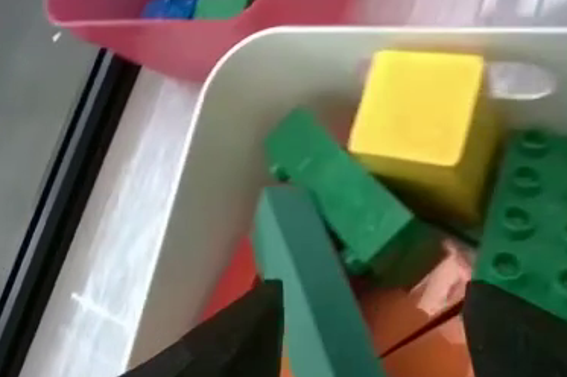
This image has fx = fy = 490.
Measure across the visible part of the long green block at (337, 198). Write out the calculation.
Actual span: about 7.0 cm
Edge pixels: (270, 134), (421, 278)
Span in pixels = sqrt((421 - 270)^2 + (278 - 134)^2) = 209 px
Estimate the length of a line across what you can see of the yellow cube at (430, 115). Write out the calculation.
Actual span: about 4.2 cm
Edge pixels: (408, 197), (448, 54)
Span in pixels = sqrt((448 - 408)^2 + (197 - 54)^2) = 148 px
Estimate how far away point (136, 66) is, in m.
0.293
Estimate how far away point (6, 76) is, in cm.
186.0
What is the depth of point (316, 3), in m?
0.210
